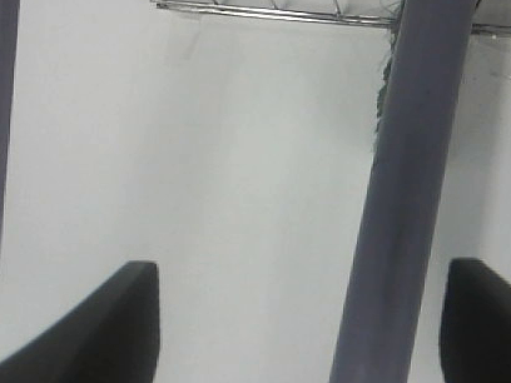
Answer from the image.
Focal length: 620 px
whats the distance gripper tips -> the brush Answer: 0.123 m
